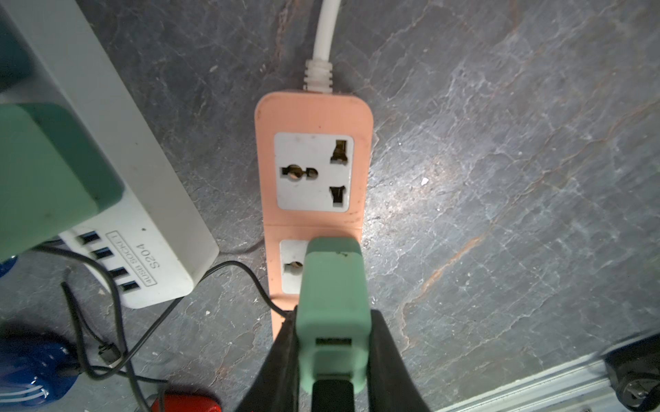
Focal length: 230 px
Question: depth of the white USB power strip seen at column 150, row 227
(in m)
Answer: Looks like 0.110 m.

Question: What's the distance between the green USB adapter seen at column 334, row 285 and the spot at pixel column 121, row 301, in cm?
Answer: 12.9 cm or so.

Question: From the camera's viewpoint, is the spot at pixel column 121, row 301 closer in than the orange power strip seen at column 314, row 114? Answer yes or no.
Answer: no

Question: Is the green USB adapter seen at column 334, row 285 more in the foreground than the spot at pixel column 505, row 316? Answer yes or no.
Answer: yes

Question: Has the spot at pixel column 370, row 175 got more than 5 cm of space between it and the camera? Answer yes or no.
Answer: yes

